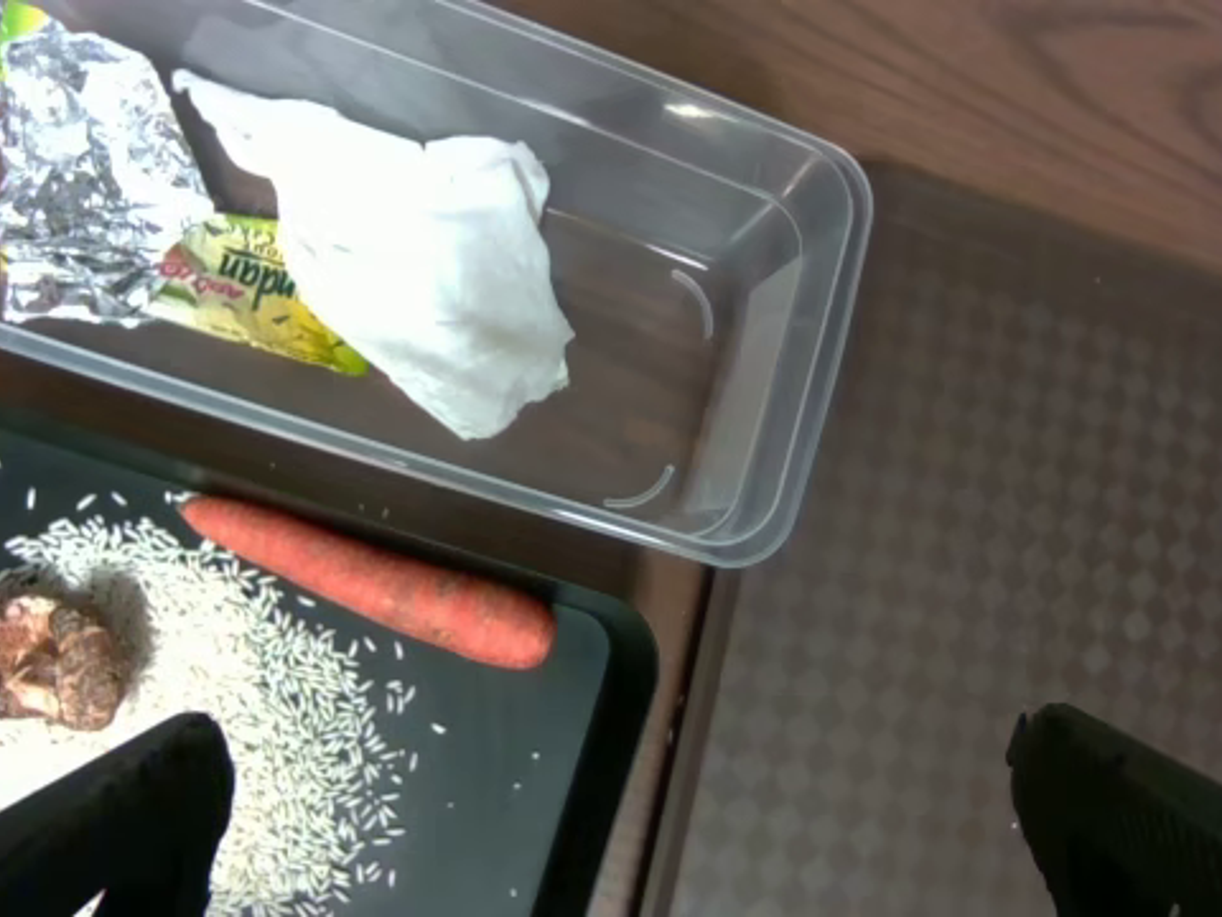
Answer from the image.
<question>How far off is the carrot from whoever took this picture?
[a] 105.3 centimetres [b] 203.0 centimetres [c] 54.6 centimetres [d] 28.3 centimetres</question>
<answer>[d]</answer>
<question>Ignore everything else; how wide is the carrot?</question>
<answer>2.2 centimetres</answer>
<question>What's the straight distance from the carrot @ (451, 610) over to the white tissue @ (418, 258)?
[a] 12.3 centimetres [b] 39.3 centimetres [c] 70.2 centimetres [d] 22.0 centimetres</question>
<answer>[a]</answer>
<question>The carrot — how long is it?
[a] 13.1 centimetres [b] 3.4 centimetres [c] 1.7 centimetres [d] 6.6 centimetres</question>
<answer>[a]</answer>
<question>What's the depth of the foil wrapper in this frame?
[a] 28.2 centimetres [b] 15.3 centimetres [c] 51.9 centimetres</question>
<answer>[a]</answer>
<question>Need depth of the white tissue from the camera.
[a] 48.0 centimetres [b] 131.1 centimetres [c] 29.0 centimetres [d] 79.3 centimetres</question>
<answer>[c]</answer>
